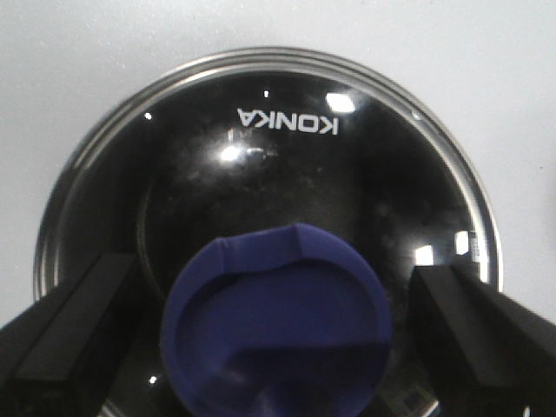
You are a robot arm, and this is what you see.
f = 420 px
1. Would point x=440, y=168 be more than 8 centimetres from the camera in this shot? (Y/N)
Y.
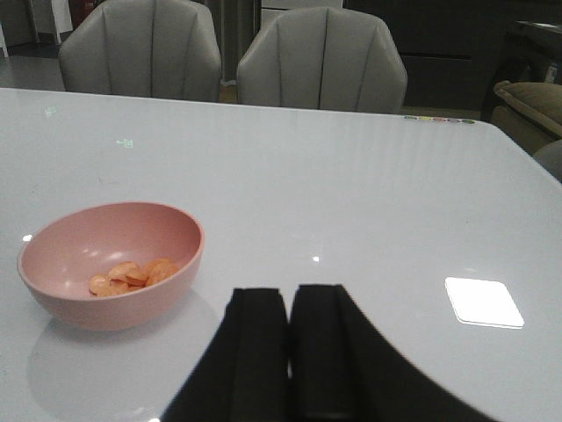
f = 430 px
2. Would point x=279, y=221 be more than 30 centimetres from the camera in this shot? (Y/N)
Y.
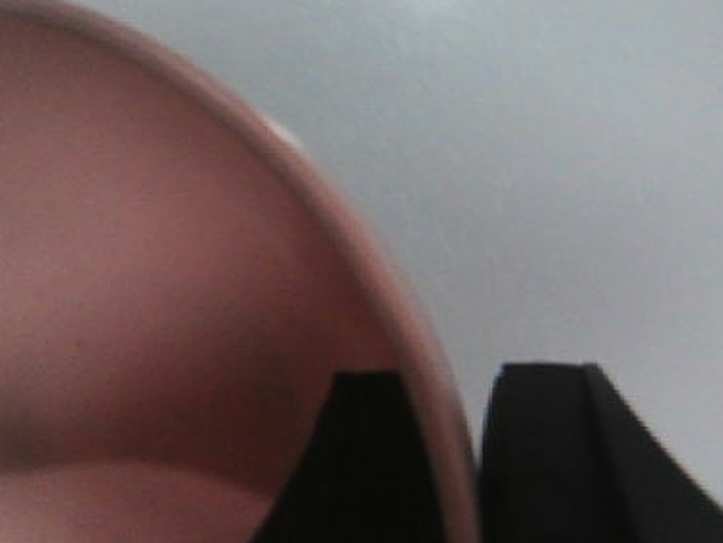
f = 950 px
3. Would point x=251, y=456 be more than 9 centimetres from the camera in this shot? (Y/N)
Y.
